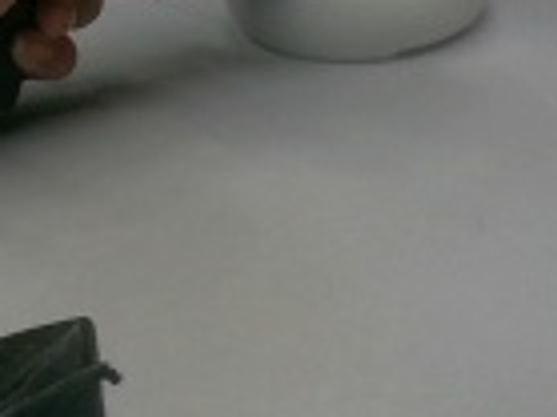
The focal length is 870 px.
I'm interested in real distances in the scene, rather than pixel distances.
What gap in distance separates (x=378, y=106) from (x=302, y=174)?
5.4cm

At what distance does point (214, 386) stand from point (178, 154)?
12.0cm

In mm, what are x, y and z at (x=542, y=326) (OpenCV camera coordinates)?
(70, 31, 223)

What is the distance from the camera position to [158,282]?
0.26 metres

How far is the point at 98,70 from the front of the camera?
38.5cm

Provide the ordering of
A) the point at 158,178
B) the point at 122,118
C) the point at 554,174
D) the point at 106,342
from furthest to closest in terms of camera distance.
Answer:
the point at 122,118
the point at 158,178
the point at 554,174
the point at 106,342

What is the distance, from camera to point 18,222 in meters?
0.29

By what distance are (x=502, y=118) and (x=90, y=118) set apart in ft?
0.51

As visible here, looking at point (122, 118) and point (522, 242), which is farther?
point (122, 118)

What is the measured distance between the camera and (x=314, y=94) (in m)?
0.35

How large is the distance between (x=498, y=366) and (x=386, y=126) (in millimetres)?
132

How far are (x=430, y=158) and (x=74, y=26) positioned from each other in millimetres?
133

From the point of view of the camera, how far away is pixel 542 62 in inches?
14.04

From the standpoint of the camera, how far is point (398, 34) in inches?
14.19

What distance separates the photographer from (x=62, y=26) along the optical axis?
1.062 ft

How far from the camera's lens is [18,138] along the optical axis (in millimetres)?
342

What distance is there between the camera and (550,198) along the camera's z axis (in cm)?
27.3

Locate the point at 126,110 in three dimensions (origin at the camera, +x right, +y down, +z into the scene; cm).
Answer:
(-5.5, -3.6, 35.3)

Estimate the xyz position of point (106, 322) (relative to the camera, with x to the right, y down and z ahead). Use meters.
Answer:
(-0.045, 0.032, 0.247)

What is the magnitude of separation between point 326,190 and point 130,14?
18.5cm

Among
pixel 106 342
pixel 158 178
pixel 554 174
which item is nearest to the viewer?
pixel 106 342

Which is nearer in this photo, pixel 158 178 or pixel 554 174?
pixel 554 174

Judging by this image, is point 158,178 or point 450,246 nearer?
point 450,246
